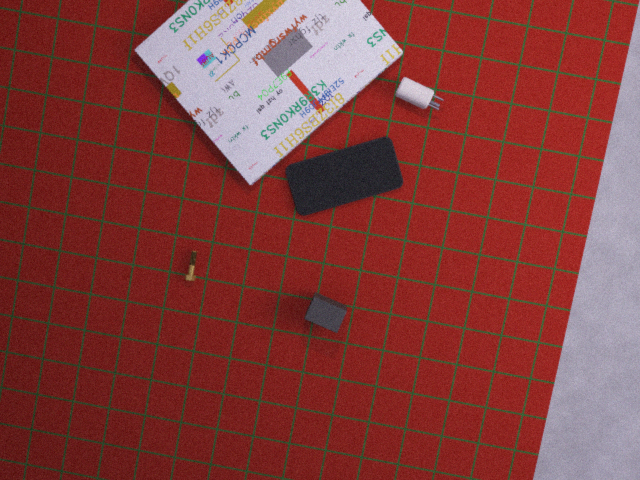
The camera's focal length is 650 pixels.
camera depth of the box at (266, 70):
83 centimetres.
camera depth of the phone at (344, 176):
85 centimetres.
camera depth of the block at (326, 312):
83 centimetres.
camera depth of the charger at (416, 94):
82 centimetres.
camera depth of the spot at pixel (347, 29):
82 centimetres.
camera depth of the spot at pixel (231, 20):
82 centimetres.
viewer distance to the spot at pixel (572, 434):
169 centimetres.
